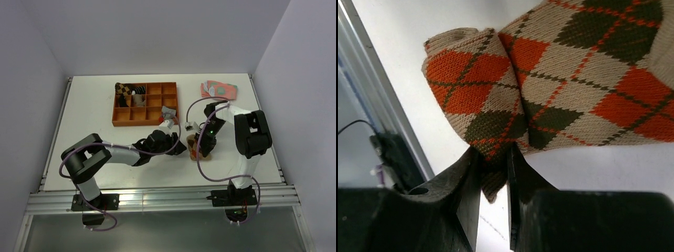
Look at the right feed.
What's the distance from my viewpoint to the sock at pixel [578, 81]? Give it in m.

Looks like 0.112 m.

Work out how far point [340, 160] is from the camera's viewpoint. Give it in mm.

Around 499 mm.

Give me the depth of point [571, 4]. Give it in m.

Its depth is about 0.096 m.

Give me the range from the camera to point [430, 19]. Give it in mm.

About 161 mm from the camera.

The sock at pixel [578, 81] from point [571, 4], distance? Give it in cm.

I get 3.4 cm.

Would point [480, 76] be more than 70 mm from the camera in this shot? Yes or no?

Yes.

